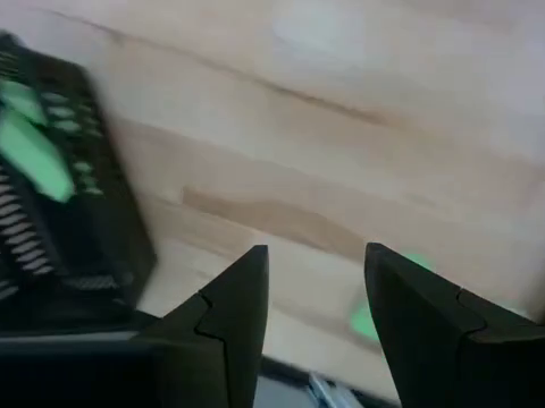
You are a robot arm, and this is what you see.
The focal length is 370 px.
**Question:** Depth estimate for the dark tray at 30,194, please. [millimeters] Roughly is fine. Answer in JSON.
**Answer:** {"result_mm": 253}

**Question:** What distance separates the spot at 433,367 from the camera? [millimeters] Roughly is fine. Answer in JSON.
**Answer:** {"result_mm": 69}

**Question:** which of the spot at 164,94 and the spot at 359,74 does the camera see from farther away
Answer in JSON.
**Answer:** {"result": "spot at 164,94"}

**Question:** Pick the nearer of the spot at 494,108 and the spot at 336,239. Answer in JSON.
**Answer:** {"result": "spot at 494,108"}

